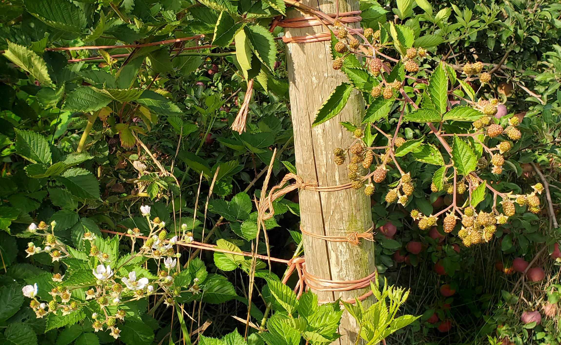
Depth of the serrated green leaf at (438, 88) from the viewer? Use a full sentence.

The z-distance from the camera to the serrated green leaf at (438, 88) is 82.4 centimetres.

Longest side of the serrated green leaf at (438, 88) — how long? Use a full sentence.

The estimated length of the serrated green leaf at (438, 88) is 6.7 centimetres.

